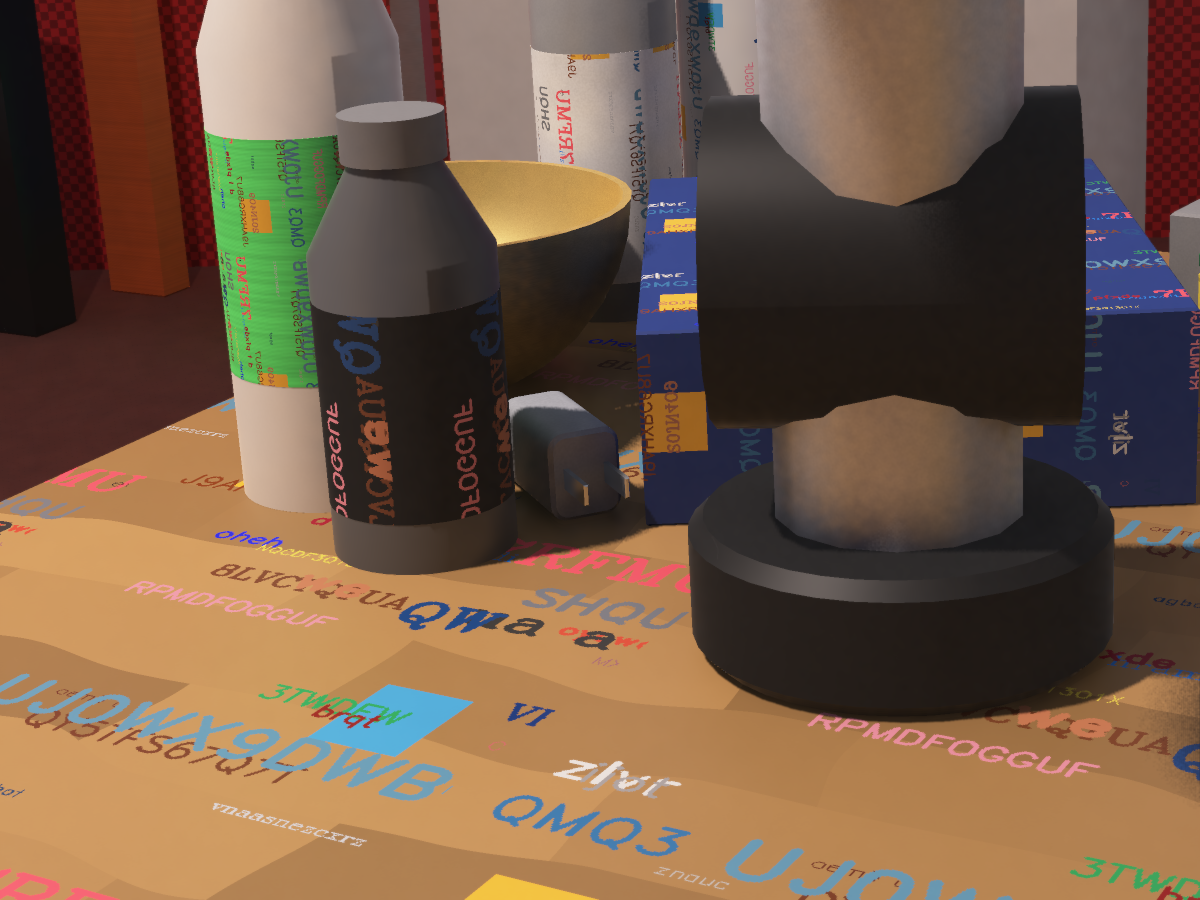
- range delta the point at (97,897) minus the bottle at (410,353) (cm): -15
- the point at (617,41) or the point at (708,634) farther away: point at (617,41)
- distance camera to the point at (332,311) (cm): 67
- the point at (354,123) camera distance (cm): 66
